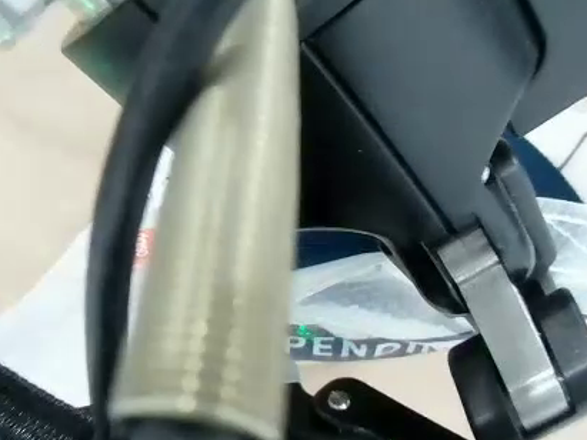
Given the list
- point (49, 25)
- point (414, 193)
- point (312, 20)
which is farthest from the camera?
point (49, 25)

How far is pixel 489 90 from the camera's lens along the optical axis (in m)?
0.081

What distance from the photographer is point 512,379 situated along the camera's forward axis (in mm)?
92

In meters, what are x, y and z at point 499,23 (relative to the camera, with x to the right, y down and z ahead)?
(0.035, -0.032, 0.077)

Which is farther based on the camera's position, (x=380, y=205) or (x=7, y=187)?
(x=7, y=187)

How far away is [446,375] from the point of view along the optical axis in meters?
0.400

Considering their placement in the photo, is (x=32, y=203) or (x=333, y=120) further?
(x=32, y=203)

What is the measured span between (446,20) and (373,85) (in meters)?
0.016

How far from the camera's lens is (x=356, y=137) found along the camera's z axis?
0.259 feet

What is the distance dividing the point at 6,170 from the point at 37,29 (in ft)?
0.390

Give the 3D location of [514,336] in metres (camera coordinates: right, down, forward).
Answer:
(0.044, 0.023, 0.093)

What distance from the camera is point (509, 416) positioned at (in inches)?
3.58

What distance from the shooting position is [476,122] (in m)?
0.083

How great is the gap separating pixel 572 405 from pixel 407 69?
72 mm

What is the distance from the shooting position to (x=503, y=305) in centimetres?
9.4

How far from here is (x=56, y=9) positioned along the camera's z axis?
359mm

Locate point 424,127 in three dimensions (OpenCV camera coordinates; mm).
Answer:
(21, -15, 81)

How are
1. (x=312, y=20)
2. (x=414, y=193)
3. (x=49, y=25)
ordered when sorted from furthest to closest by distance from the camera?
(x=49, y=25) → (x=414, y=193) → (x=312, y=20)

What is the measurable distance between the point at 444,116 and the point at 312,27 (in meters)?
0.028

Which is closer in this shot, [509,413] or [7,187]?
[509,413]

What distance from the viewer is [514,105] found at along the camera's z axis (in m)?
0.085

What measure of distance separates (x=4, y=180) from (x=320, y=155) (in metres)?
0.372

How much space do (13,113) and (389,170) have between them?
1.239 feet
